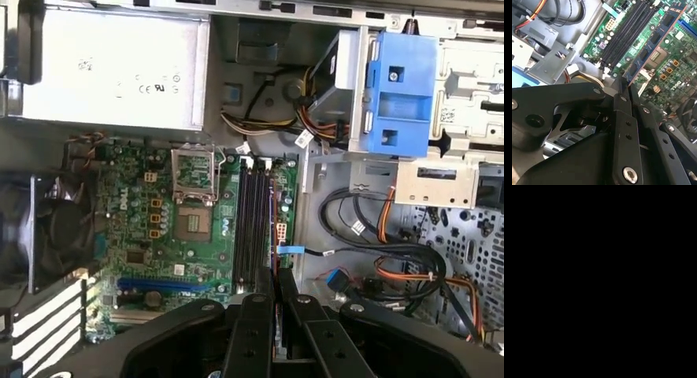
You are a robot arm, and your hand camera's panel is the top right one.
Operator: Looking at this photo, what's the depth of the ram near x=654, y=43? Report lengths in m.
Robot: Around 0.146 m.
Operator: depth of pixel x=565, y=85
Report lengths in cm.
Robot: Around 10.4 cm.
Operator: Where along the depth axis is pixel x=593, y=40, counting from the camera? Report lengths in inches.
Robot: Around 13.5 in.
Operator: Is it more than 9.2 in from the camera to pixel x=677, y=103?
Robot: Yes.
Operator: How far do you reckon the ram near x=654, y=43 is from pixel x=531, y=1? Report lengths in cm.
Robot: Around 28.1 cm.
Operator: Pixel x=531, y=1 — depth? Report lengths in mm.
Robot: Around 330 mm.
